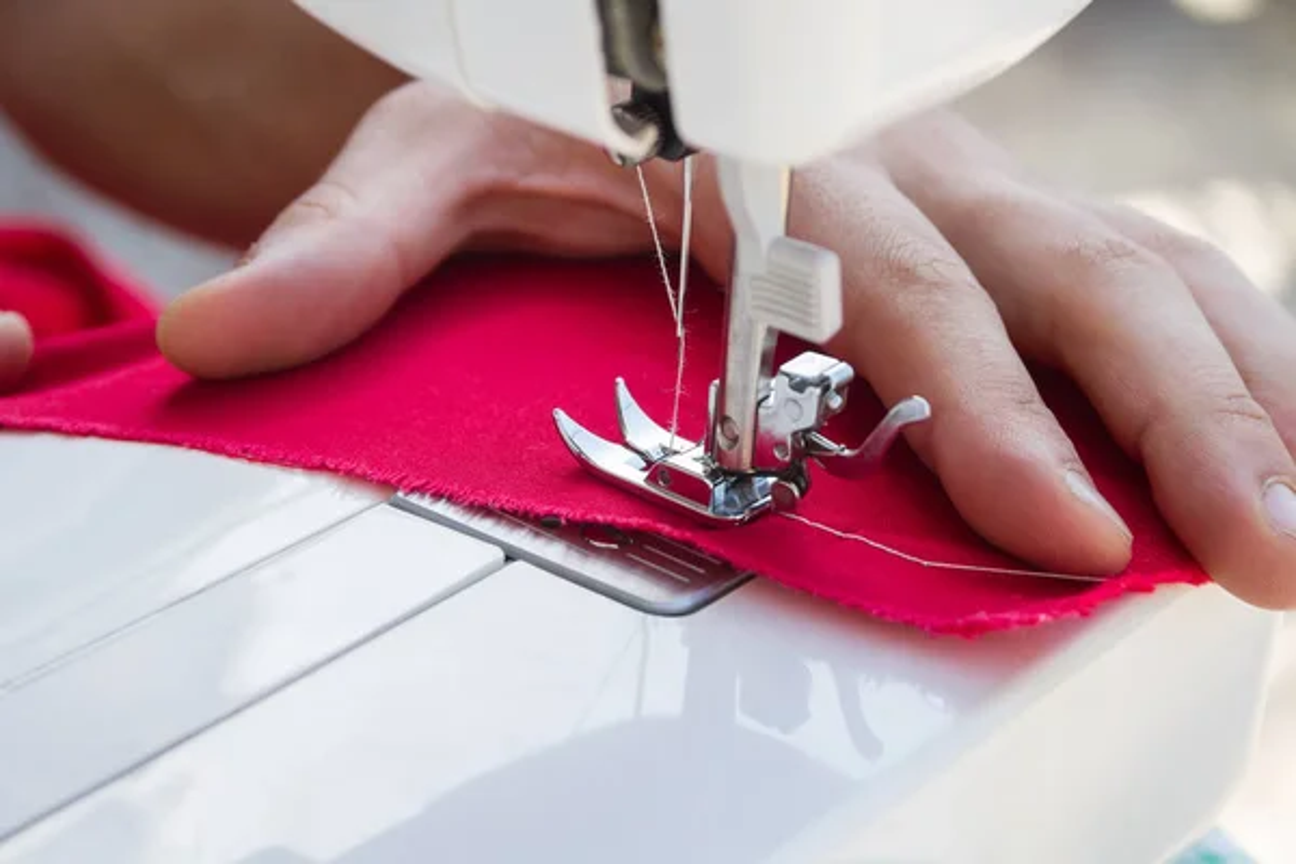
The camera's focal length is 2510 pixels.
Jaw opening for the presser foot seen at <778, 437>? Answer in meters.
0.017 m
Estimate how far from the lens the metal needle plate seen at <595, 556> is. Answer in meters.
0.306 m
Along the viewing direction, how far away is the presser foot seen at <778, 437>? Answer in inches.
12.0 in
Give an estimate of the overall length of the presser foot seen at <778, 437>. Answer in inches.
1.7 in
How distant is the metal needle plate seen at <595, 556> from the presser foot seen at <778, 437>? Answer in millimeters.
27 mm
